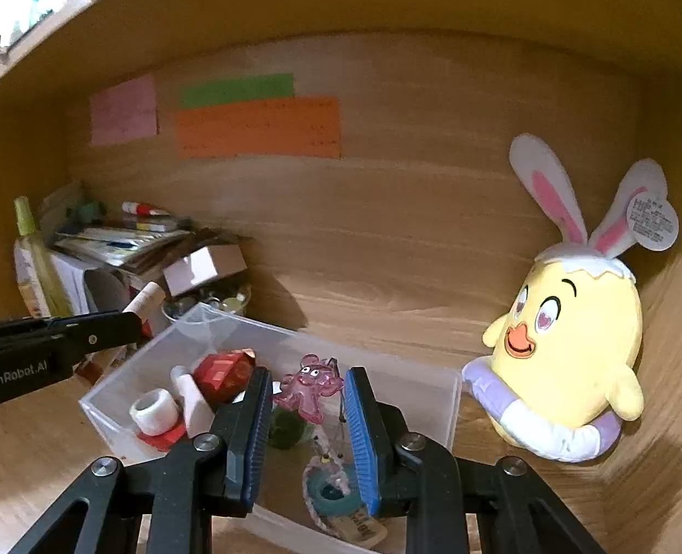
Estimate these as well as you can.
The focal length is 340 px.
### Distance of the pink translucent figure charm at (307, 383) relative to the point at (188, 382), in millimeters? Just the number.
173

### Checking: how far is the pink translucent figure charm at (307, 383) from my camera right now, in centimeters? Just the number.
12.7

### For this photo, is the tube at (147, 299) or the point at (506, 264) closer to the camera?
tube at (147, 299)

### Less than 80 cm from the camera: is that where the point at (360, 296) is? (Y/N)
Y

